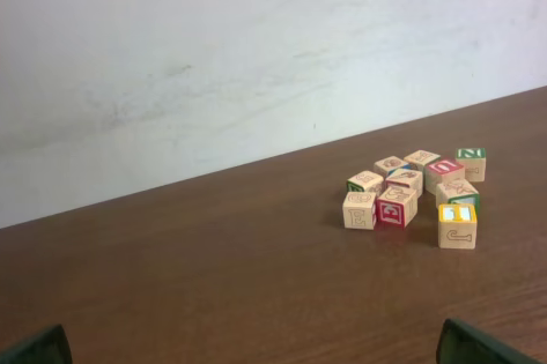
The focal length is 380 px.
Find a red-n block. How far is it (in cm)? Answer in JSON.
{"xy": [445, 171], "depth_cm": 40.8}
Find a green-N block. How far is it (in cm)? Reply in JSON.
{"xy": [472, 162], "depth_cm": 42.2}
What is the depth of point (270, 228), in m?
0.448
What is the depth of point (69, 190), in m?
0.614
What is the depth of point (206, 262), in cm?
41.7
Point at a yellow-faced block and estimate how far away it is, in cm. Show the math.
Pixel: (457, 225)
Opposite edges: (457, 203), (457, 249)
Size in the image = 249 - 203 = 46 px
True size ≈ 4.2 cm
Distance = focal length × true size / size in the image = 380 × 4.2 / 46 = 34.7 cm
